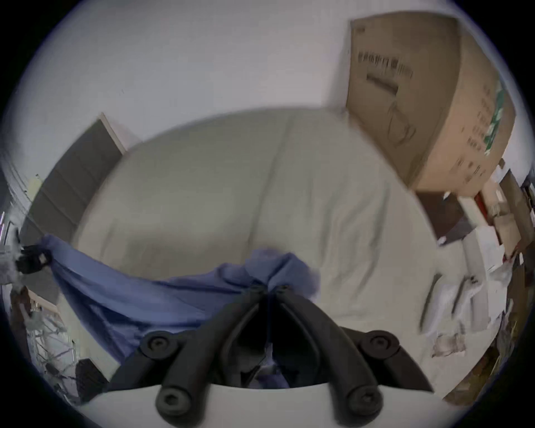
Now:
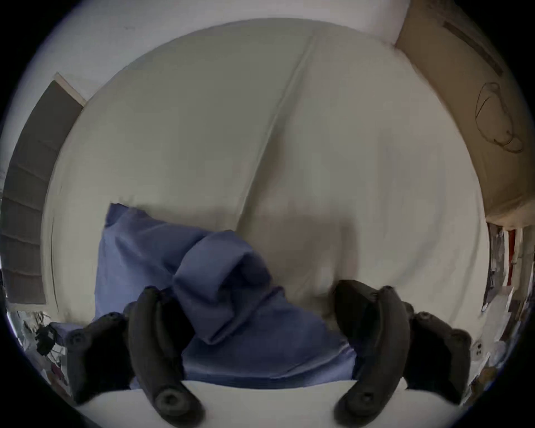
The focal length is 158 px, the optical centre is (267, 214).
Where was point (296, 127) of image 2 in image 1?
[281, 177]
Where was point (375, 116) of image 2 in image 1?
[308, 168]
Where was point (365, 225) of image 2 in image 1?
[302, 197]
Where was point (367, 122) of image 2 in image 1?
[304, 171]
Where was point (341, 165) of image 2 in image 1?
[294, 185]
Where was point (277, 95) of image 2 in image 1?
[275, 168]
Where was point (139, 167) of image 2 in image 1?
[227, 190]
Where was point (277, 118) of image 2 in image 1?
[275, 175]
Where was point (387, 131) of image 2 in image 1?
[313, 172]
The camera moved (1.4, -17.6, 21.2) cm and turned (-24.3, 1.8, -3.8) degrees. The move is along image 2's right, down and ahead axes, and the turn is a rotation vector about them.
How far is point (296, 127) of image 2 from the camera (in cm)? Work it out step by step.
In image 1: (281, 177)
Lens distortion: too large to triangulate
Depth by eye ≈ 10.0 cm
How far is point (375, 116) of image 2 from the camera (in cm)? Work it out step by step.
In image 1: (308, 168)
Lens distortion: too large to triangulate
Depth by eye ≈ 10.0 cm
